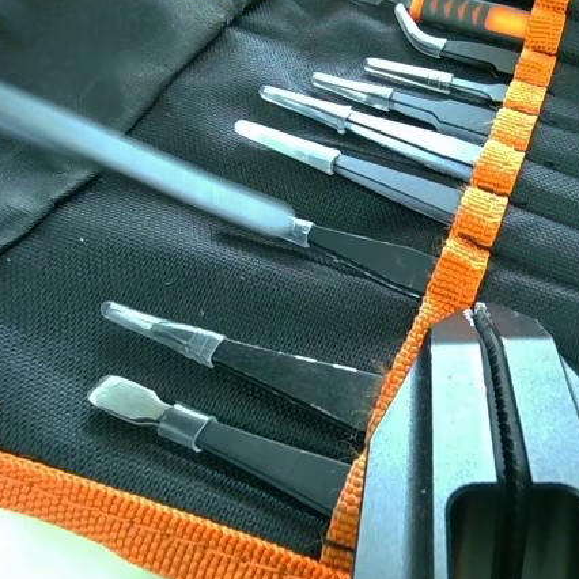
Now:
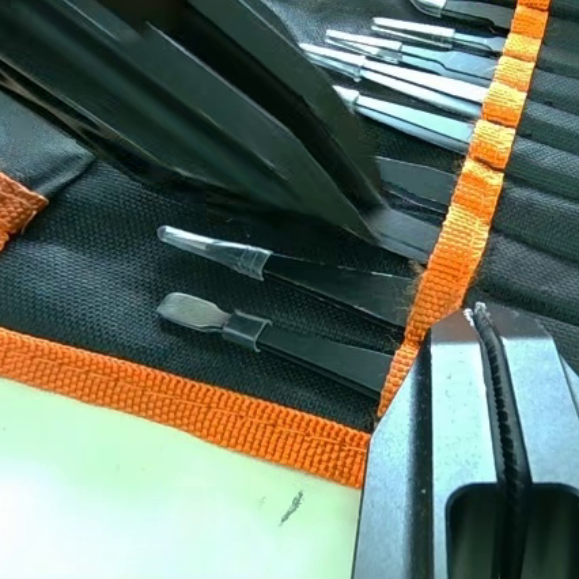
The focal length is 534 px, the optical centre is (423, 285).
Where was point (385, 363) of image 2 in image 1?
[340, 475]
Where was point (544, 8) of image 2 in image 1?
[552, 53]
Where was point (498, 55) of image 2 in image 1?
[497, 105]
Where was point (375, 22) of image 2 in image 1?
[369, 63]
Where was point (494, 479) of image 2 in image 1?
on the gripper
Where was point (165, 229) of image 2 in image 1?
[109, 304]
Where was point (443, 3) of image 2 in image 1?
[443, 44]
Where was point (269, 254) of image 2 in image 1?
[222, 339]
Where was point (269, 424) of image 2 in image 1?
[200, 546]
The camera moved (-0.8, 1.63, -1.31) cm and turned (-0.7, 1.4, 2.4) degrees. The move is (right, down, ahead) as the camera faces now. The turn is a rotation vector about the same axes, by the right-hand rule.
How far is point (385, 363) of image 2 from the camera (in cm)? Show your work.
Match in image 1: (340, 475)
Lens distortion: small
Without the rotation = (340, 475) rotated by (0.7, -1.4, -2.4) degrees = (335, 472)
Disparity in y = 472 − 363 = 109 px
Pixels from centre = 472 − 285 = 187 px
Depth = (focal length × move down − pixels from centre × move ahead) / disparity = (534 × 1.63 − 187 × (-1.31)) / 109 = (870.42 − (-244.97)) / 109 = 1115.39 / 109 = 10.2 cm
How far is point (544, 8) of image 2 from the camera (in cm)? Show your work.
Match in image 1: (552, 53)
Lens distortion: small
Without the rotation = (552, 53) rotated by (0.7, -1.4, -2.4) degrees = (529, 42)
Disparity in y = 42 − 8 = 34 px
Pixels from centre = 42 − 285 = -243 px
Depth = (focal length × move down − pixels from centre × move ahead) / disparity = (534 × 1.63 − (-243) × (-1.31)) / 34 = (870.42 − 318.33) / 34 = 552.09 / 34 = 16.2 cm
